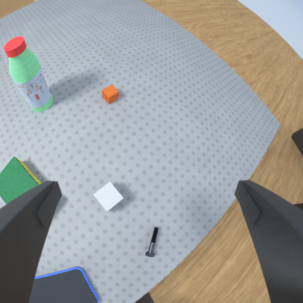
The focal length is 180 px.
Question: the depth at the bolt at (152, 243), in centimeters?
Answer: 23.7 centimeters

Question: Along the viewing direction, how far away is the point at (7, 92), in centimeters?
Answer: 26.6 centimeters

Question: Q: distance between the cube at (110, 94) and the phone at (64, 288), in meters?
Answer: 0.326 meters

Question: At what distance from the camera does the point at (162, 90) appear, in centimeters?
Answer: 34.0 centimeters

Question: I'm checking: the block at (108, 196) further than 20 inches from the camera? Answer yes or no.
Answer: no

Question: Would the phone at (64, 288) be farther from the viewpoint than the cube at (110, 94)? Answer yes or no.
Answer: no

